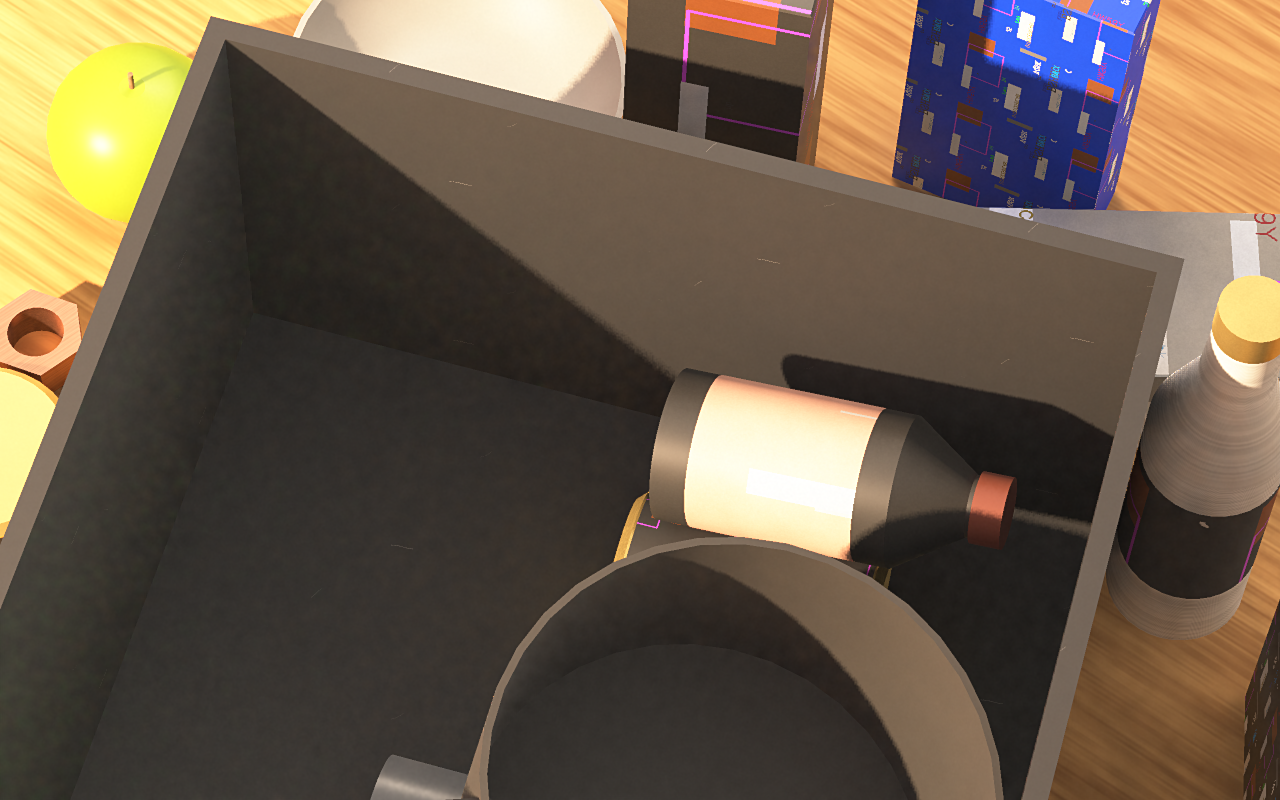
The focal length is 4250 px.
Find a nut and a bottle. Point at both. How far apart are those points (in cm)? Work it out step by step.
Nut: at (40, 318), depth ≈ 187.6 cm
Bottle: at (818, 473), depth ≈ 170.6 cm
Offset across the image ≈ 34.3 cm
Depth offset = 187.6 - 170.6 = 17.0 cm
Distance = √(offset across the image² + depth offset²) = √(34.3² + 17.0²) = 38.3 cm
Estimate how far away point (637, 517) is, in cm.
176.3
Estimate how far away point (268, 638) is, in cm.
181.1
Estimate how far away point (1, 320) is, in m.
1.864
